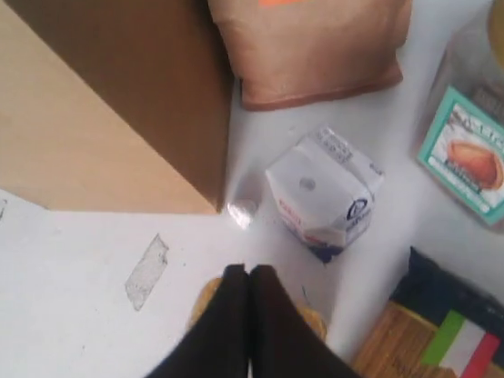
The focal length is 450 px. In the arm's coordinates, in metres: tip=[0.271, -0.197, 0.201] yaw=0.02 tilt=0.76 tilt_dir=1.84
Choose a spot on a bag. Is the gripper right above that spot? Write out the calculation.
Bag: pixel (307, 41)
Spot straight below the gripper: (311, 330)
Gap right in the image ≈ 0.011 m
Gap up in the image ≈ 0.169 m
Image right, in the arm's axes = (cos(yaw), sin(yaw)) = (cos(0.02), sin(0.02)) = (1.000, 0.020)
Image up, in the arm's axes = (-sin(yaw), cos(yaw)) = (-0.020, 1.000)
Move = gap right · image right + gap up · image up = 0.011 · (1.000, 0.020) + 0.169 · (-0.020, 1.000) = (0.008, 0.169) m
Goal = tip + move = (0.271, -0.197) + (0.008, 0.169) = (0.279, -0.028) m
Length of the move = √(0.008² + 0.169²) = 0.169 m
Lined up (within 0.02 m)? 0.169 ≥ 0.02, so no
